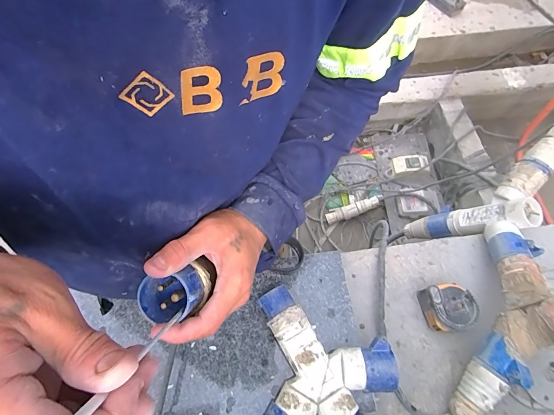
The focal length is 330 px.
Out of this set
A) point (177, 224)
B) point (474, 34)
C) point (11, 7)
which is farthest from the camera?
point (474, 34)

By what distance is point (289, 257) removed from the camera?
1.717 feet

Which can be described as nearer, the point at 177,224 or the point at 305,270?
the point at 177,224

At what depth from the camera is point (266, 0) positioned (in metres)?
0.17

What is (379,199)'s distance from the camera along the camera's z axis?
1364 millimetres

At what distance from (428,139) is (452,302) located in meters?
1.08

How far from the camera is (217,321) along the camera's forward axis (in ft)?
0.85

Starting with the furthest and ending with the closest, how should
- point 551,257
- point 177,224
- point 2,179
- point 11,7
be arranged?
point 551,257, point 177,224, point 2,179, point 11,7

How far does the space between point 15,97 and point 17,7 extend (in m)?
0.04

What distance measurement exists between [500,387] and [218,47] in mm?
507

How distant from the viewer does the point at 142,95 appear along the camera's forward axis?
0.603 feet

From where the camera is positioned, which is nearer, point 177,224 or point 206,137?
point 206,137

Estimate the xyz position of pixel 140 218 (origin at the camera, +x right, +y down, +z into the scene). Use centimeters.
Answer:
(-10.5, 0.8, 25.4)

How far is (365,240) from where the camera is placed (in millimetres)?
1310

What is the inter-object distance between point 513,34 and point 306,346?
6.286 feet

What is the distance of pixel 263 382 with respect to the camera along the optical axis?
1.483ft

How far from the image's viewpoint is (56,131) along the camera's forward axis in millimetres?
181

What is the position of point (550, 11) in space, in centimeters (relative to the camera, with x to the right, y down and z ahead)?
(127.8, -91.9, 156.9)

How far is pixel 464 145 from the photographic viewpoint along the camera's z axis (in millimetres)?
1258

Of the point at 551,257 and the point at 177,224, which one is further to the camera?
the point at 551,257

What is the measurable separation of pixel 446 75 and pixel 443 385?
4.118 feet

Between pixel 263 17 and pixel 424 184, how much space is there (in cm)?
129.4

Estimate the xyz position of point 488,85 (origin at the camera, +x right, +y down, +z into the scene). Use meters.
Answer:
(0.834, -0.483, 1.327)
